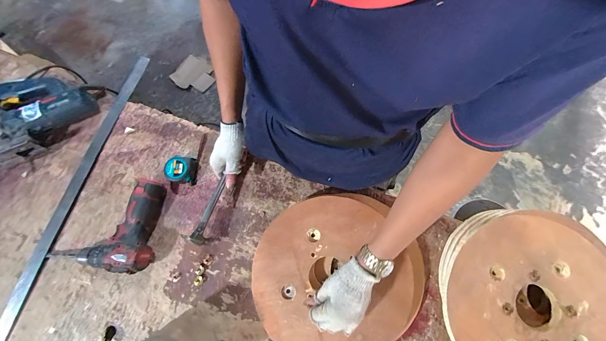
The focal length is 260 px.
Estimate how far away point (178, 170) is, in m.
0.580
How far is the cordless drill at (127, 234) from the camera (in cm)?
56.8
